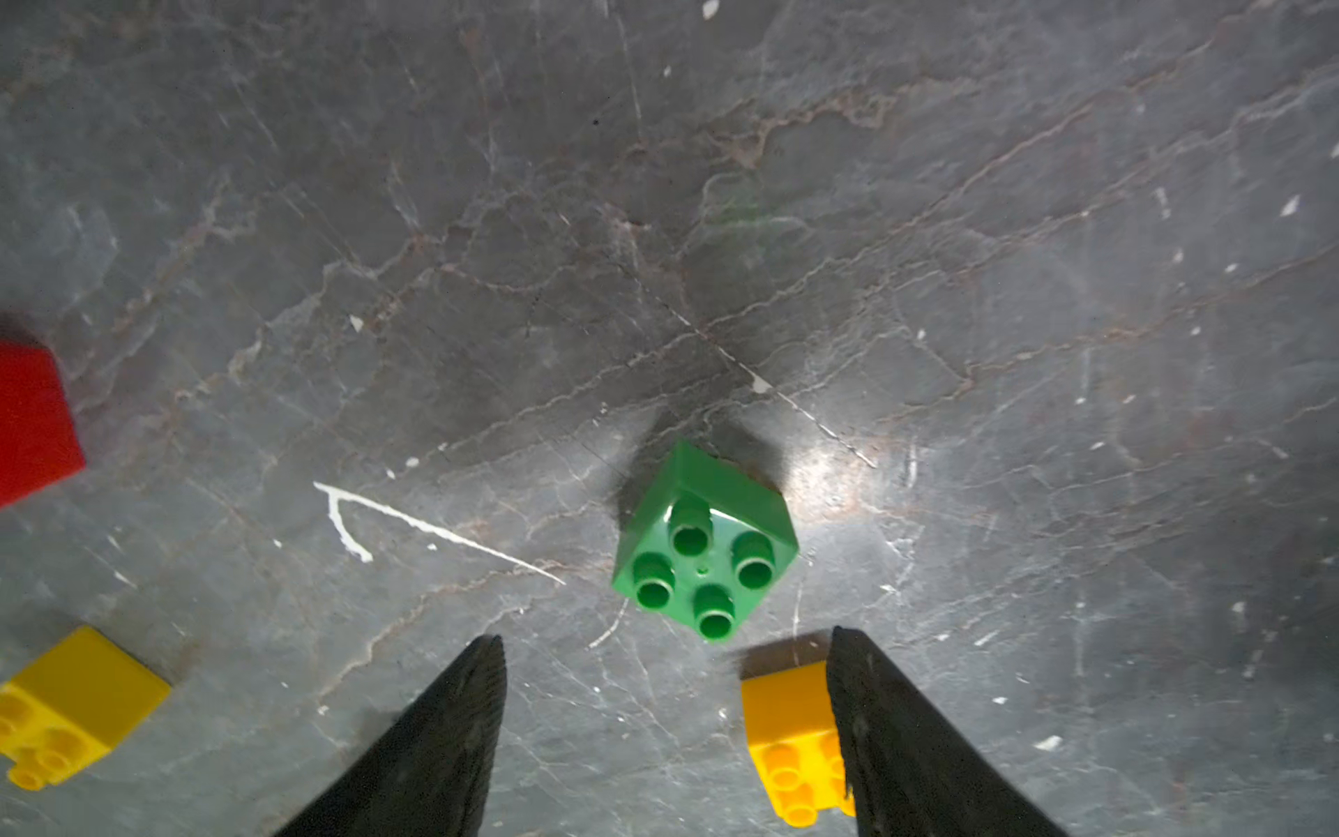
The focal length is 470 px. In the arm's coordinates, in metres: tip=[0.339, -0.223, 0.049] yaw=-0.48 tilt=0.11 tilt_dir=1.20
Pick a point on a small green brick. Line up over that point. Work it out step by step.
Small green brick: at (708, 542)
Going straight down, the gripper lands at: (669, 617)
Gap right in the picture ≈ 0.007 m
Gap up in the picture ≈ 0.021 m
Picture right, in the arm's axes = (cos(yaw), sin(yaw)) = (cos(-0.48), sin(-0.48)) = (0.887, -0.462)
Picture up, in the arm's axes = (-sin(yaw), cos(yaw)) = (0.462, 0.887)
Move = gap right × picture right + gap up × picture up = 0.007 × (0.887, -0.462) + 0.021 × (0.462, 0.887) = (0.016, 0.015) m
Target = tip + move = (0.339, -0.223) + (0.016, 0.015) = (0.355, -0.208) m
Length of the move = √(0.016² + 0.015²) = 0.022 m
Lined up to begin with (within 0.02 m)? 0.022 ≥ 0.02, so no
